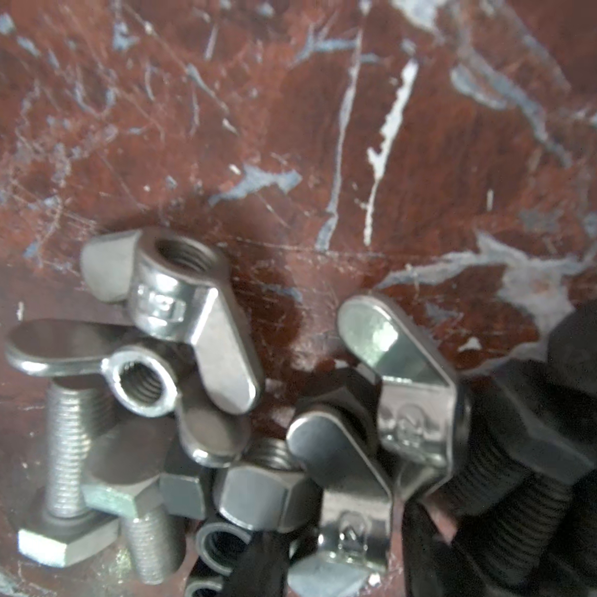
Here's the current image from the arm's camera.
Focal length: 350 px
Query: How far should you strafe to line up with the screws located at 78,451?
Result: left by 7.2 cm
Query: What vertical correction in the tool frame aligns the tool tip with the screws located at 78,451?
Result: up by 1.5 cm
Query: How much does the wrist need to advance for the fingertips to be even with the screws located at 78,451?
Result: 0.6 cm
